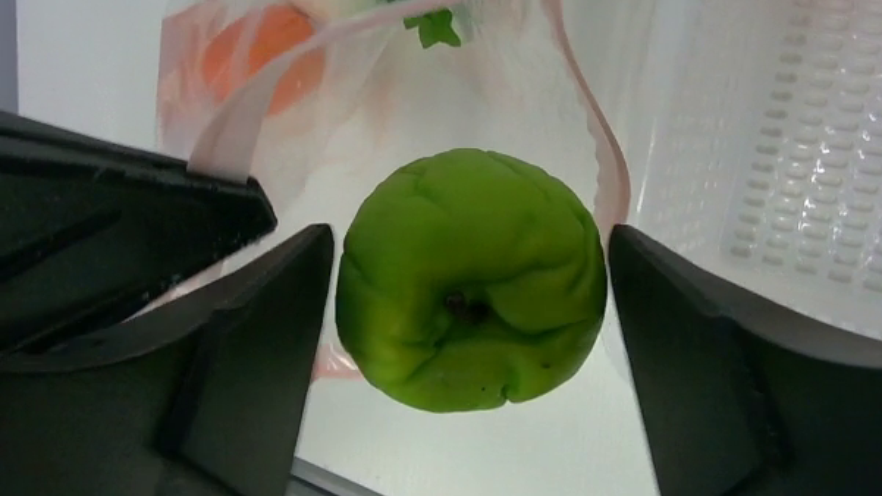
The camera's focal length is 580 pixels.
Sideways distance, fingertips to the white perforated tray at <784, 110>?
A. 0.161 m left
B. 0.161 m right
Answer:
B.
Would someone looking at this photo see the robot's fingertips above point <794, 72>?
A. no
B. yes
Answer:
A.
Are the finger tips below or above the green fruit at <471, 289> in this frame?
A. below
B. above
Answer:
B.
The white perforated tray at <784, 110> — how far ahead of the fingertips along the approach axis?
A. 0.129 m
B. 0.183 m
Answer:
A.
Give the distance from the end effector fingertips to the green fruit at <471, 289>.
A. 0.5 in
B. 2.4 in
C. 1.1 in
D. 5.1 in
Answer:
C.
